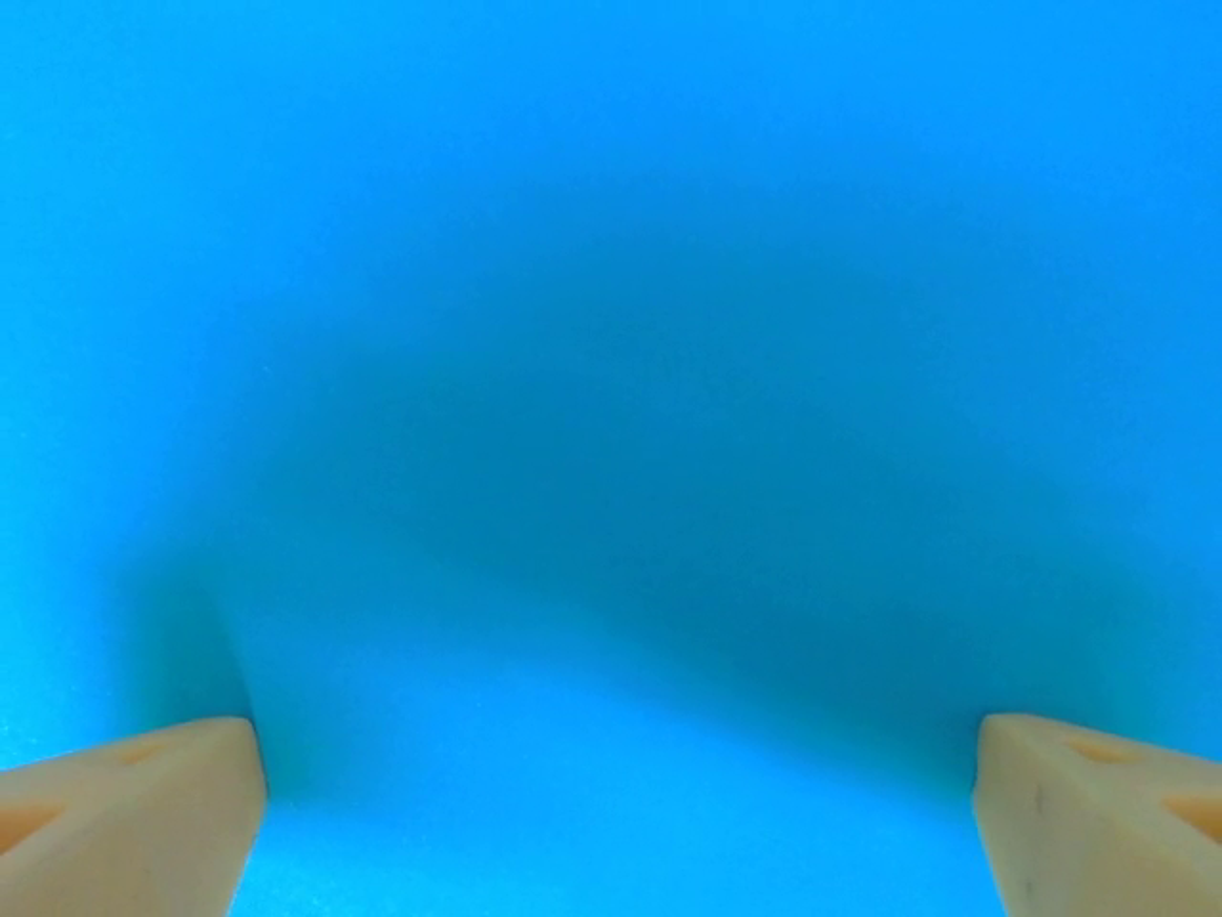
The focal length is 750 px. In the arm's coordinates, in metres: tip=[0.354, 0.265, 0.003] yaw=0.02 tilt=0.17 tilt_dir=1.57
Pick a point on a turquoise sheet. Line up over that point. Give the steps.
Turquoise sheet: pixel (611, 383)
Going straight down, the gripper lands at: (616, 750)
Gap right in the picture ~ -0.001 m
Gap up in the picture ~ 0.047 m
Picture right, in the arm's axes = (cos(yaw), sin(yaw)) = (cos(0.02), sin(0.02)) = (1.000, 0.020)
Picture up, in the arm's axes = (-sin(yaw), cos(yaw)) = (-0.020, 1.000)
Move = gap right * picture right + gap up * picture up = -0.001 * (1.000, 0.020) + 0.047 * (-0.020, 1.000) = (-0.002, 0.047) m
Target = tip + move = (0.354, 0.265) + (-0.002, 0.047) = (0.352, 0.312) m
Distance to move = sqrt((-0.002)**2 + 0.047**2) = 0.047 m
Lined up already (within 0.02 m)? 0.047 >= 0.02, so no
